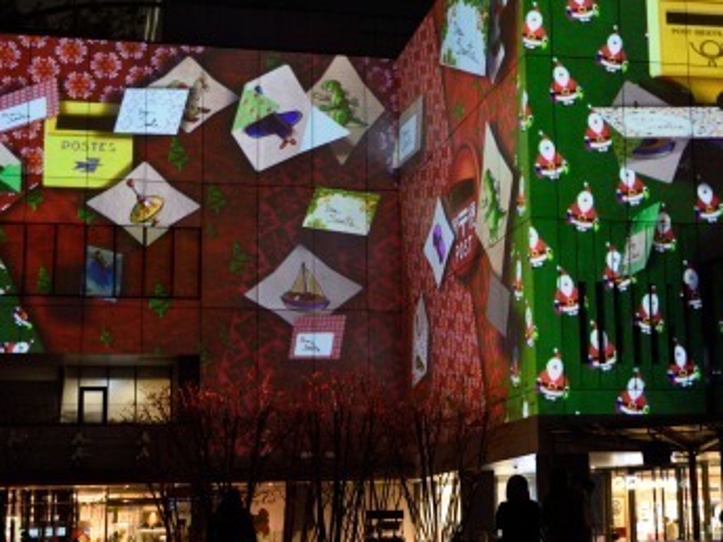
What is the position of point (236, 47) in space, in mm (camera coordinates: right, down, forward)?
(-4508, -8099, 55824)

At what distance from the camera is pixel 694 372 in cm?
3942

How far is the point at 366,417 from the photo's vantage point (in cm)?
4453

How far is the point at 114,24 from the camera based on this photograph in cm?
7269

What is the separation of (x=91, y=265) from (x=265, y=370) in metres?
6.86

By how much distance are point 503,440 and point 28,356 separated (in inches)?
767

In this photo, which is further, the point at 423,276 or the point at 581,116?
the point at 423,276

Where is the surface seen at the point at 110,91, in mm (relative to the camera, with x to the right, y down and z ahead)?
(-8635, -6206, 53609)

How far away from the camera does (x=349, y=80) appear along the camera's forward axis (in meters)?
55.4

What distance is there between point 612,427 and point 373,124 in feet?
66.2

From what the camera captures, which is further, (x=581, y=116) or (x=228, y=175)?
(x=228, y=175)

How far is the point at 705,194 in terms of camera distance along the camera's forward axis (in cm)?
4057

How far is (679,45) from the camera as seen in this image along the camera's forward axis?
41.3 meters

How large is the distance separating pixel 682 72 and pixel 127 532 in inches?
941

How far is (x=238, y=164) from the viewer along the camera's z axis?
2122 inches

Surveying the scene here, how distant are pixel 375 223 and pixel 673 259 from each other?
16729 mm

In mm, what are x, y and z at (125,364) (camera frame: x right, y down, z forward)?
(-8290, 3283, 54876)

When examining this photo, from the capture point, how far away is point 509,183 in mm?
41058

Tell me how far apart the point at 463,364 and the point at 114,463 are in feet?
42.0

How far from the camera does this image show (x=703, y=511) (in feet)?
132
